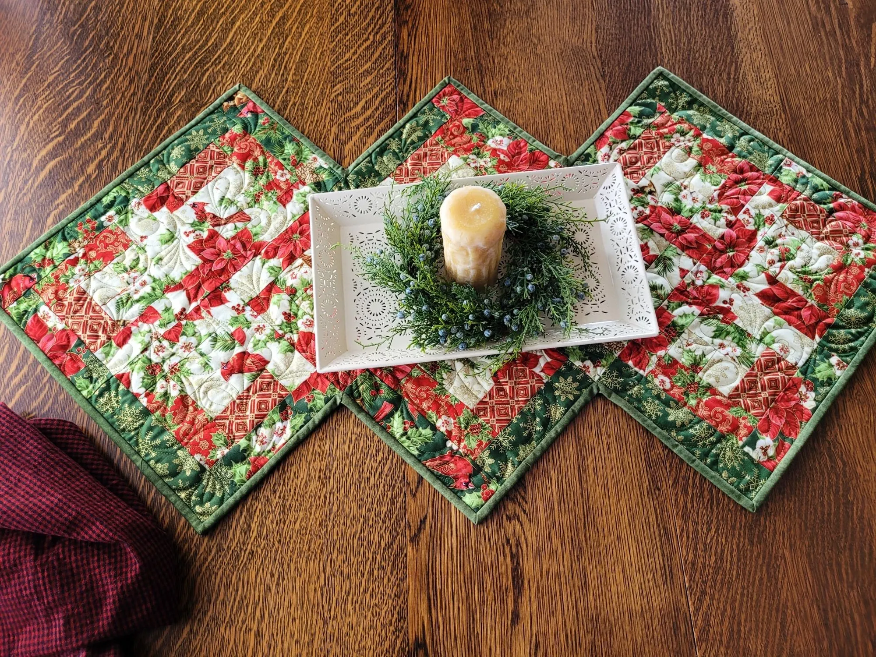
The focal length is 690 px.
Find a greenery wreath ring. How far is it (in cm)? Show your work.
Pixel: (494, 305)
Endpoints: (364, 272), (587, 269)
Span in the image = sqrt((587 - 364)^2 + (272 - 269)^2) = 223 px
Physical span: about 24.7 cm
Distance = focal length * physical span / span in the image = 690 * 24.7 / 223 = 76.4 cm
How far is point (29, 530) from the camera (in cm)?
71.7
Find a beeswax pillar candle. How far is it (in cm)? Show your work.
Pixel: (472, 234)
Endpoints: (472, 185), (475, 286)
Span in the image = sqrt((475 - 472)^2 + (286 - 185)^2) = 101 px
Physical span: about 10.1 cm
Distance = focal length * physical span / span in the image = 690 * 10.1 / 101 = 69.0 cm
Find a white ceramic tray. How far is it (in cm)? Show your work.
Pixel: (376, 305)
Endpoints: (313, 286), (639, 255)
Span in the image = sqrt((639 - 313)^2 + (286 - 255)^2) = 327 px
Physical span: about 38.6 cm
Distance = focal length * physical span / span in the image = 690 * 38.6 / 327 = 81.4 cm
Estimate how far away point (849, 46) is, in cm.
96.4
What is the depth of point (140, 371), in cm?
83.7
